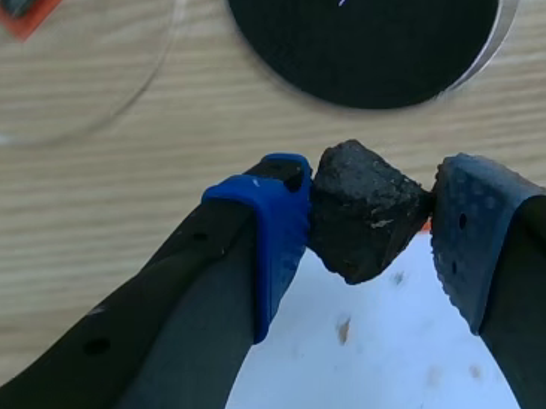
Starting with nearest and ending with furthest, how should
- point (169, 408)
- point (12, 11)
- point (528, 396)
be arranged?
point (169, 408), point (528, 396), point (12, 11)

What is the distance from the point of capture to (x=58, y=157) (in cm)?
18.0

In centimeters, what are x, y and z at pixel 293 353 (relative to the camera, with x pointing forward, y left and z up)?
(18.1, -0.6, -4.5)

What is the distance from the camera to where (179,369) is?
89 millimetres

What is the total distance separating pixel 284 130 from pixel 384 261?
57 millimetres

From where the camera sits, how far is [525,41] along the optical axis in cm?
18.1

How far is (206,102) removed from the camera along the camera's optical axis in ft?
0.592

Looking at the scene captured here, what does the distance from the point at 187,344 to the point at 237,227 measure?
0.082ft

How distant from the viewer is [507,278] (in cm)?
11.4

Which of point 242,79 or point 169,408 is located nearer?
point 169,408

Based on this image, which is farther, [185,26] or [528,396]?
[185,26]

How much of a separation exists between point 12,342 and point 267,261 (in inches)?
3.94

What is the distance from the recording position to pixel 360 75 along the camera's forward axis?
0.178 m

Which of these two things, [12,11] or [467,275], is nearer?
[467,275]

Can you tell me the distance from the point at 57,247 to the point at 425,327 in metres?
0.115

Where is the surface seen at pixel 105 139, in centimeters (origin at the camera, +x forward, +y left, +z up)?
(18.0, 5.1, 2.0)

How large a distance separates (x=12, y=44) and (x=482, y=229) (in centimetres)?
14.7

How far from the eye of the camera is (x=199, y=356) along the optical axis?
0.096 m

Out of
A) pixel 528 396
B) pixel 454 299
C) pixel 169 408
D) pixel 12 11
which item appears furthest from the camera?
pixel 12 11

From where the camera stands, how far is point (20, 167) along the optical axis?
0.180 meters

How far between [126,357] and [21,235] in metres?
0.118

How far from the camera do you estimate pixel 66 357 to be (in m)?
0.077

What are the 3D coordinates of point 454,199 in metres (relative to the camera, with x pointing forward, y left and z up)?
(0.132, -0.041, 0.001)
